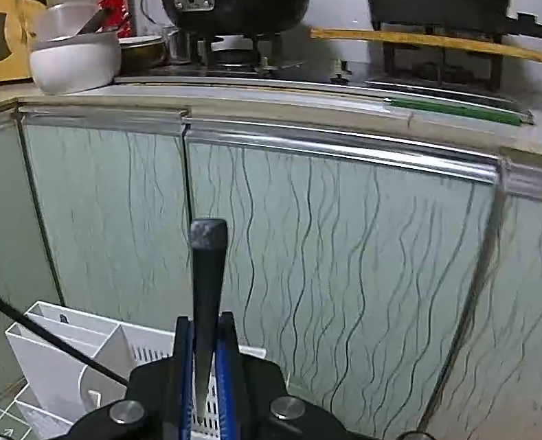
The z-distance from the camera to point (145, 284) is 809 mm.
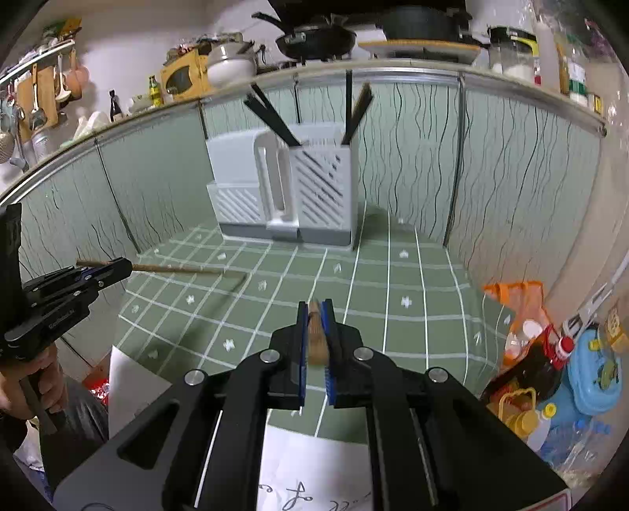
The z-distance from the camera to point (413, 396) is 64 mm.
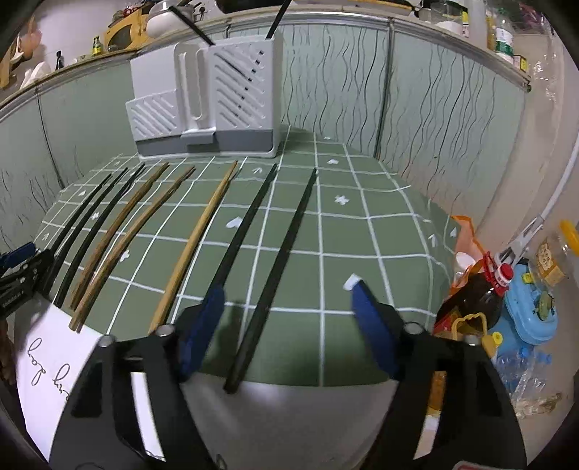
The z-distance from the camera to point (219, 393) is 93 mm.
